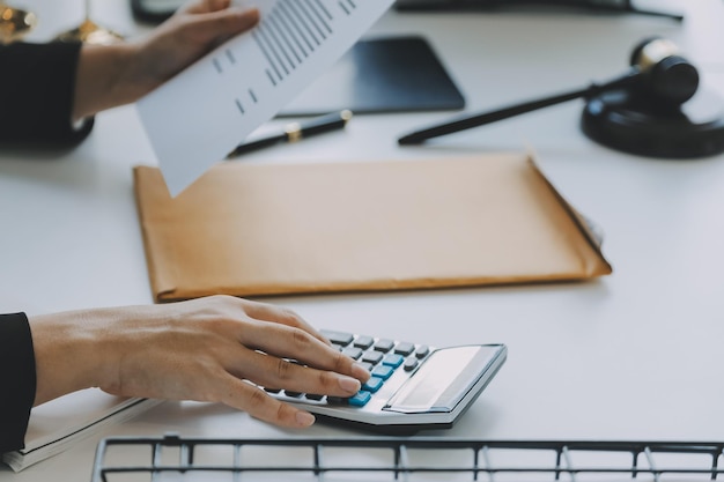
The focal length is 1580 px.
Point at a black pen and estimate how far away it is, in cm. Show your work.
Pixel: (297, 132)
Edge pixels: (227, 156), (351, 115)
Span in the image = sqrt((351 - 227)^2 + (156 - 115)^2) = 131 px
True span ≈ 10.0 cm
Distance = focal length * true span / span in the image = 1580 * 10.0 / 131 = 120.6 cm
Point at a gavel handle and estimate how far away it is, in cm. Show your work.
Pixel: (511, 110)
Edge pixels: (398, 142), (638, 73)
Span in the image = sqrt((638 - 398)^2 + (142 - 73)^2) = 250 px
True span ≈ 19.1 cm
Distance = focal length * true span / span in the image = 1580 * 19.1 / 250 = 120.7 cm
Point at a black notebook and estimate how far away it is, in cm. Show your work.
Pixel: (381, 81)
Edge pixels: (281, 111), (448, 74)
Span in the image = sqrt((448 - 281)^2 + (111 - 74)^2) = 171 px
True span ≈ 14.1 cm
Distance = focal length * true span / span in the image = 1580 * 14.1 / 171 = 130.3 cm
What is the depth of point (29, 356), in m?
0.89
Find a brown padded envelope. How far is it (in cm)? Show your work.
Pixel: (360, 227)
Edge pixels: (145, 230), (585, 227)
Span in the image = sqrt((585 - 145)^2 + (230 - 227)^2) = 440 px
True span ≈ 30.0 cm
Distance = focal length * true span / span in the image = 1580 * 30.0 / 440 = 107.7 cm
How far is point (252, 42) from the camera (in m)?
1.11
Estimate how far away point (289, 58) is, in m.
1.06
